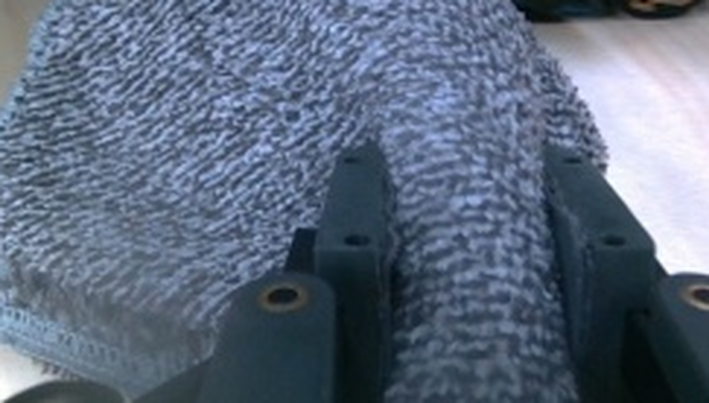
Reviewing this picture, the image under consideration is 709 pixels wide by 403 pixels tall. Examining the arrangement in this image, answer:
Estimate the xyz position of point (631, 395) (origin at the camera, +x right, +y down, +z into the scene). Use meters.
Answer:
(0.032, 0.022, 0.072)

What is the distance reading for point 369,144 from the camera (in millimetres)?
92

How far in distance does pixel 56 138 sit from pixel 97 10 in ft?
0.075

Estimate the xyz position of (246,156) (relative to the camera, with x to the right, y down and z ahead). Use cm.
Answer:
(-1.7, -0.7, 10.0)

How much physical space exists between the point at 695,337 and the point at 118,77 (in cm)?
9.3

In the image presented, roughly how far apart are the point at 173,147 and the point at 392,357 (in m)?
0.051

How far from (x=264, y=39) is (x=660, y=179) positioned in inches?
3.19

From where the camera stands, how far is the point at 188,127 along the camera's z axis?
4.07 inches

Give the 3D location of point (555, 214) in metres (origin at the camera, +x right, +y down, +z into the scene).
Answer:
(0.026, 0.002, 0.081)

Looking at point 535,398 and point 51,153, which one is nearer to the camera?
point 535,398

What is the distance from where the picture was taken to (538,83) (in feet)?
0.326

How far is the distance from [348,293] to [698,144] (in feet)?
0.291

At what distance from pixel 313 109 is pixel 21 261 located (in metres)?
0.052

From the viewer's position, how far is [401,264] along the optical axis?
8.1 centimetres

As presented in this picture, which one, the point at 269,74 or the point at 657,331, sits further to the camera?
the point at 269,74

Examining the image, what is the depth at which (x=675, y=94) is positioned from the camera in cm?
12.7

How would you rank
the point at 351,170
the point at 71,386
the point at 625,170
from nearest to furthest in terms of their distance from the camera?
1. the point at 71,386
2. the point at 351,170
3. the point at 625,170

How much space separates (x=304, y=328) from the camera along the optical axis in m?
0.064

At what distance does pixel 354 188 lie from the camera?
0.082 metres

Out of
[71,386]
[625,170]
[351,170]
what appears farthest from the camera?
[625,170]

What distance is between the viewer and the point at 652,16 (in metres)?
0.132

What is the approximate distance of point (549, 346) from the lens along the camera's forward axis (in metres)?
0.074
